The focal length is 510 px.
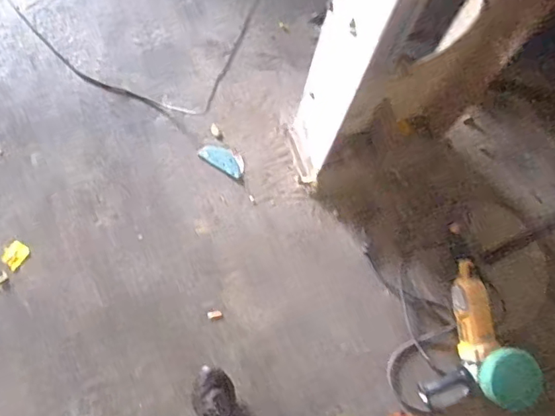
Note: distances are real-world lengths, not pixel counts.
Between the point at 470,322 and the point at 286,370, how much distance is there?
0.52 meters

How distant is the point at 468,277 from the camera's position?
1419 millimetres

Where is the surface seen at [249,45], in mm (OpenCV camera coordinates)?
(-99, -546, 1751)

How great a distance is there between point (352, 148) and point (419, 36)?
358mm

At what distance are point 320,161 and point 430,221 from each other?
377mm

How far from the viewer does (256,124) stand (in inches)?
65.68

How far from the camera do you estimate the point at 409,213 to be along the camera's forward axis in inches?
61.67

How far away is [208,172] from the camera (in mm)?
1587

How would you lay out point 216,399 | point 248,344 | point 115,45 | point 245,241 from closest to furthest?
point 216,399
point 248,344
point 245,241
point 115,45

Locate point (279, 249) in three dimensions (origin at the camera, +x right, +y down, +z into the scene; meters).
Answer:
(0.003, 0.130, 1.537)

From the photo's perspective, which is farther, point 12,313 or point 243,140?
point 243,140

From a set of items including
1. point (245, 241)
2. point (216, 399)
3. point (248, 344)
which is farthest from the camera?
point (245, 241)

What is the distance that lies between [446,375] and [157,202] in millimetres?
974

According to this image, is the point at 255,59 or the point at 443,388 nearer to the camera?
the point at 443,388

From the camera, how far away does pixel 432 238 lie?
1544mm

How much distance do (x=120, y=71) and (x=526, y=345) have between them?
5.019 feet

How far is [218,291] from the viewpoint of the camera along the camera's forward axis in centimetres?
143.2

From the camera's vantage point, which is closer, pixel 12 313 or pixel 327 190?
pixel 12 313

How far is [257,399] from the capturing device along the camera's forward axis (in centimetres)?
133.7

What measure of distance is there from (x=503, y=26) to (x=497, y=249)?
63.3 cm

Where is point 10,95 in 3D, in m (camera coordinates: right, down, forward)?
(-0.867, -0.362, 1.605)

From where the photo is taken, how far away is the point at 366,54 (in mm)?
1088

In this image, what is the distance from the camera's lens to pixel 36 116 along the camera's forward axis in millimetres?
1569
